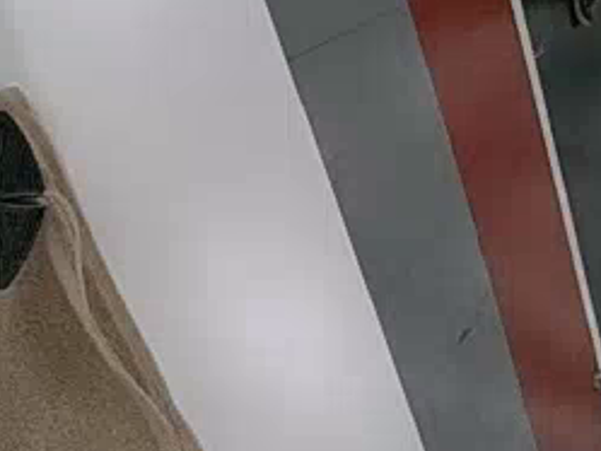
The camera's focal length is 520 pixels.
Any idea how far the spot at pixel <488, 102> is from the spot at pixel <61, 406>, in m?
Best guess: 2.379 m.
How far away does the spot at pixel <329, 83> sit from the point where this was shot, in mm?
It's roughly 1603 mm from the lens.
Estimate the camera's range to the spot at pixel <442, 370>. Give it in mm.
Close to 2058 mm.
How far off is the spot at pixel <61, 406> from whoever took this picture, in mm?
It's about 246 mm away.
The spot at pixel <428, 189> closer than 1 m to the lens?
No
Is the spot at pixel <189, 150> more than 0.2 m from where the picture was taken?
Yes
